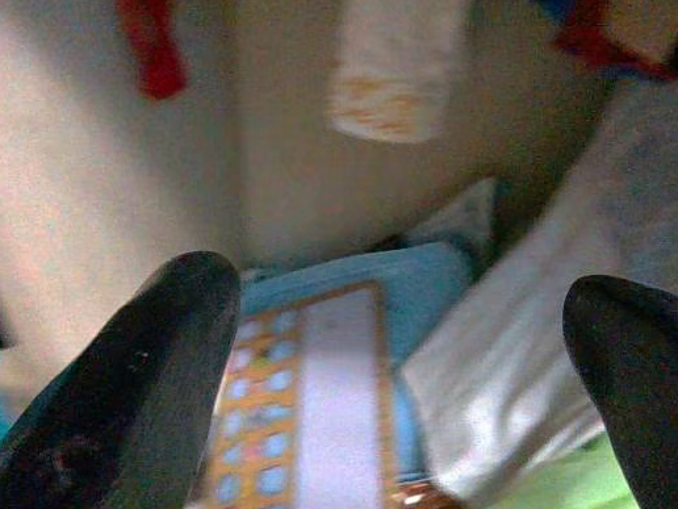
Please report the distance between the lens and the whitish cloth at pixel <538, 336>.
48 cm

Depth reading at the spot at <384, 470>?
51 cm

What's the z-distance of the spot at <197, 383> from the camera?
8 cm

For the spot at <392, 391> and the spot at <590, 321>, whose distance to the camera is larger?
the spot at <392, 391>

